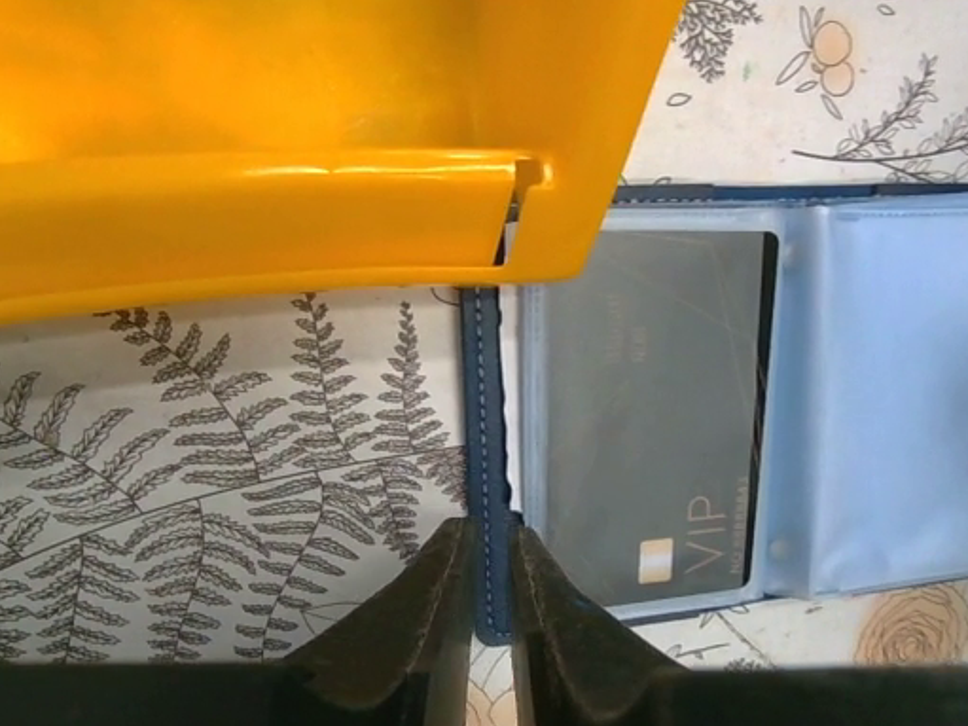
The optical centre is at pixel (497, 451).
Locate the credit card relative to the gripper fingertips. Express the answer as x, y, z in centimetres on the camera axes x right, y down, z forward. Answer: (3.6, -4.3, 1.2)
